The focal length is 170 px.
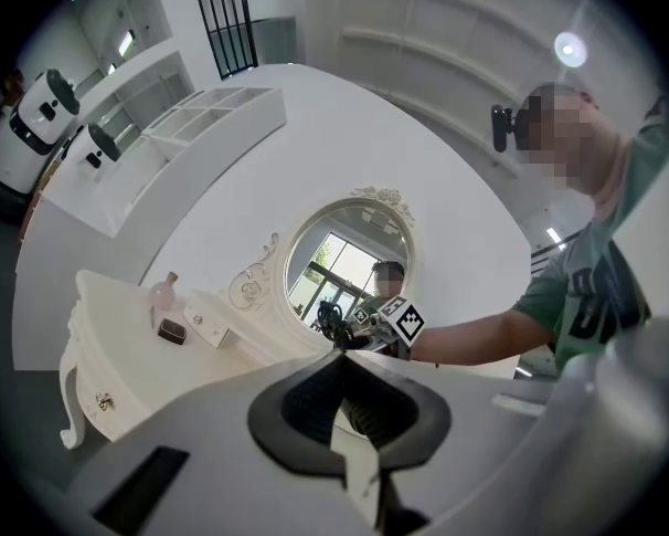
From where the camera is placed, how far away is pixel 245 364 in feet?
1.444

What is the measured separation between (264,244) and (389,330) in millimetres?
532

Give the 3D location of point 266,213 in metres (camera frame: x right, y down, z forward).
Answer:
(-0.293, -0.234, 0.674)

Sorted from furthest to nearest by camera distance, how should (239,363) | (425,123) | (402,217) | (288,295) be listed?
1. (425,123)
2. (402,217)
3. (288,295)
4. (239,363)

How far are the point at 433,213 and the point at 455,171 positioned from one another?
1.621ft

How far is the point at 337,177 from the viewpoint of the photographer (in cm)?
75.3

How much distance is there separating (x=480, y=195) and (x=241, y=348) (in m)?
1.497

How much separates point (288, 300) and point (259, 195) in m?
0.507

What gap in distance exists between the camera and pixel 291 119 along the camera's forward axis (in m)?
0.929

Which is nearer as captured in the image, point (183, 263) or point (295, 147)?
point (183, 263)

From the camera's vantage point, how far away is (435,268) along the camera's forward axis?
0.639 m

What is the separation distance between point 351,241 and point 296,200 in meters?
0.305

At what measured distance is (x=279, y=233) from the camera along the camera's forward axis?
0.623 m

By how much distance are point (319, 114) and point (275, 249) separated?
1.119 metres

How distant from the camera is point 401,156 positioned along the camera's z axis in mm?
843

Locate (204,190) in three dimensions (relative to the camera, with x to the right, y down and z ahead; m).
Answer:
(-0.697, -0.415, 0.721)

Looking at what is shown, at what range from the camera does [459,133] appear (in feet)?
9.519

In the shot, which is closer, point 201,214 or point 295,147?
point 201,214

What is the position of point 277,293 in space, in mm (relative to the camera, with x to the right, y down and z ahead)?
(-198, 88, 561)

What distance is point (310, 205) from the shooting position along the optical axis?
67.1cm

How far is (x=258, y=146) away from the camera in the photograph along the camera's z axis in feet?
2.715

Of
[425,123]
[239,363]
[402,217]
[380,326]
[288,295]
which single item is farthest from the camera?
[425,123]
